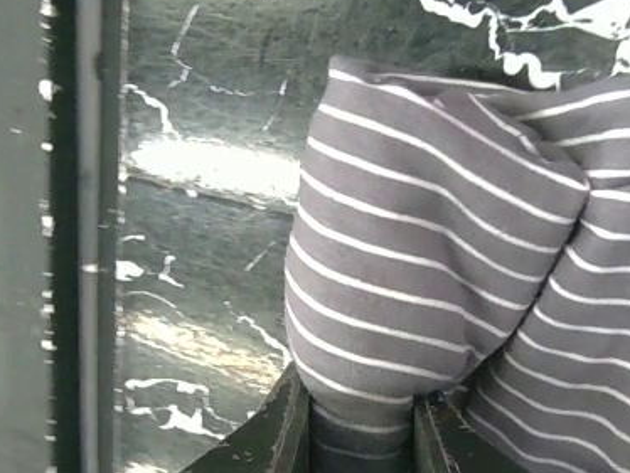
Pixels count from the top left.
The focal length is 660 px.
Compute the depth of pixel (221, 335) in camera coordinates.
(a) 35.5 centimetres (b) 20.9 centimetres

(b)

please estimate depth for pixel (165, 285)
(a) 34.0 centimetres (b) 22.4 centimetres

(b)

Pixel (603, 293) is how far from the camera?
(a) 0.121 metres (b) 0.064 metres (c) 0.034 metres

(a)

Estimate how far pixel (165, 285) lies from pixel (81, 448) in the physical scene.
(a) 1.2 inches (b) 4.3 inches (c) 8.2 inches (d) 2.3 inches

(b)

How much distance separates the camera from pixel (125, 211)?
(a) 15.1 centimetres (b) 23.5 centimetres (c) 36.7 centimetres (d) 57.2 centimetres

(b)

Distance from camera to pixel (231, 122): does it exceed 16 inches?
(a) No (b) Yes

(a)

